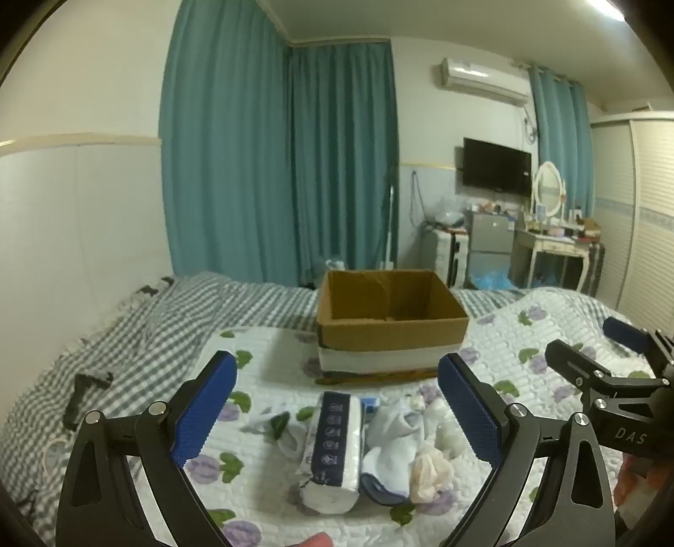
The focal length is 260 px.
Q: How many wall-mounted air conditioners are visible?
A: There is one wall-mounted air conditioner.
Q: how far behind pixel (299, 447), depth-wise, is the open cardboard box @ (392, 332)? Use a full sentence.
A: Depth-wise, the open cardboard box @ (392, 332) exceeds pixel (299, 447) by 6.7 cm.
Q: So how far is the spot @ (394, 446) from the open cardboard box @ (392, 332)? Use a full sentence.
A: The 3D distance between the spot @ (394, 446) and the open cardboard box @ (392, 332) comes to 15.0 cm.
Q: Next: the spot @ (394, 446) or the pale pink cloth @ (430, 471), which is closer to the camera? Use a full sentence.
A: Of the pale pink cloth @ (430, 471) and the spot @ (394, 446), the one nearer the lens is the pale pink cloth.
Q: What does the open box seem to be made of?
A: It seems to be made of cardboard.
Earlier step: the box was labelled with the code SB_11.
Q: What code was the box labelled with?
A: SB_11
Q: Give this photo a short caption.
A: Gripper facing a box and soft items on a bed
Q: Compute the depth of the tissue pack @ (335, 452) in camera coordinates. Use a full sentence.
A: The tissue pack @ (335, 452) is at a depth of 19.0 cm.
